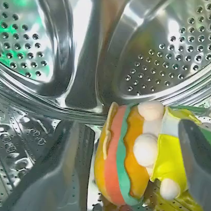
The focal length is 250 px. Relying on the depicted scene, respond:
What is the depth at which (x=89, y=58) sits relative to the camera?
416mm

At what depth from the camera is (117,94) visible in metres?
0.460

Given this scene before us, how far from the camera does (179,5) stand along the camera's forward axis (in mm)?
374

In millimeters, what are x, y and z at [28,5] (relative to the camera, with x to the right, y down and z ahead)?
(-111, -143, 381)

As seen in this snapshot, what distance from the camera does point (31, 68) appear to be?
427 millimetres

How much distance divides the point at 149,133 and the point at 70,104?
20.2cm

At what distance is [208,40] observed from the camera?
39.0 cm

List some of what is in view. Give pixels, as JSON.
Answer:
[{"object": "plush toy", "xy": [123, 161]}]

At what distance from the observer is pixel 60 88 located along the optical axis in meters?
0.442

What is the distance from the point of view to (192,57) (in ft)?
1.339

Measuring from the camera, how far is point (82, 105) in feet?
1.512

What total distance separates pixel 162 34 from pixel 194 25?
0.051 meters

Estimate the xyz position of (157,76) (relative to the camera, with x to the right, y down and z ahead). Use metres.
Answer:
(0.089, -0.049, 0.435)

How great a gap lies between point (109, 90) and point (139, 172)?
20.5 centimetres

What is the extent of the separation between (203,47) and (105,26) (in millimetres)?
160
